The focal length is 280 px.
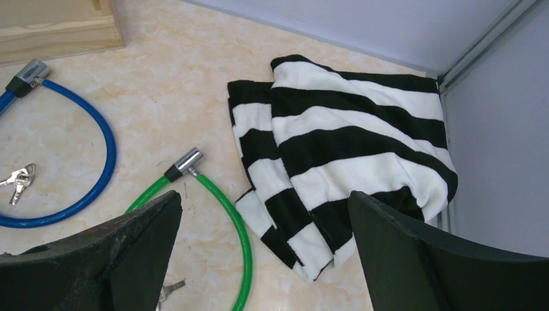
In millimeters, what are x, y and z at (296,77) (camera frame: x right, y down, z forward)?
(37, -134, 471)

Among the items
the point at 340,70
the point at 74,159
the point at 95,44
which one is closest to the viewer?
the point at 74,159

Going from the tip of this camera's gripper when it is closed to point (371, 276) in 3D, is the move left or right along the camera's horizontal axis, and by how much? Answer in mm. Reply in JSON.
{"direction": "right", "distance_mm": 45}

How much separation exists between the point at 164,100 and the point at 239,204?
215 mm

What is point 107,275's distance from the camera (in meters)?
0.080

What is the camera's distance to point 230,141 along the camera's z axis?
1.435 feet

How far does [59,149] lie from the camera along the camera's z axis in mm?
389

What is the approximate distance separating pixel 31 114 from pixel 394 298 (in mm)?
514

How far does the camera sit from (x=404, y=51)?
22.96 inches

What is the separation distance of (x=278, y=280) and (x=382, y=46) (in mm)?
503

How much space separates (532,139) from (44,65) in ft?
2.359

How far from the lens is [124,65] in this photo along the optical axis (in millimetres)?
467

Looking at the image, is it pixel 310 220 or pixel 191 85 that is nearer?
pixel 310 220

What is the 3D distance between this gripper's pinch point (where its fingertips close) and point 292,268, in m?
0.246

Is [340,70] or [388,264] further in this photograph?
[340,70]

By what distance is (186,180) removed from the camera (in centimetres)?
40.0

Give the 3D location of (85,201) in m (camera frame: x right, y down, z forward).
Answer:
(-0.244, 0.057, 0.357)

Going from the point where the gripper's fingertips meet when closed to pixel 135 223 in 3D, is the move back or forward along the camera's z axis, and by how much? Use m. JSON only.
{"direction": "back", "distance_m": 0.052}

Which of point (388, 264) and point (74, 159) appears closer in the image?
point (388, 264)

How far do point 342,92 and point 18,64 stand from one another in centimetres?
52.0

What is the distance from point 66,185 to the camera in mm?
370

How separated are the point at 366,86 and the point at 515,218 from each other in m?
0.294

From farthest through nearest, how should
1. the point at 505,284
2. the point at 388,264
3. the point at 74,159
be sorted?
the point at 74,159
the point at 388,264
the point at 505,284

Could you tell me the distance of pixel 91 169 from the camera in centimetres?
38.4

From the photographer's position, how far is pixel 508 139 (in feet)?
1.392

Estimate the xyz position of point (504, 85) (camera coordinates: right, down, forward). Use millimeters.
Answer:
(379, -118, 457)

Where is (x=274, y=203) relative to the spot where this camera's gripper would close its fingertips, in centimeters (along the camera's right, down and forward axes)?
(0.3, 4.0, 22.0)
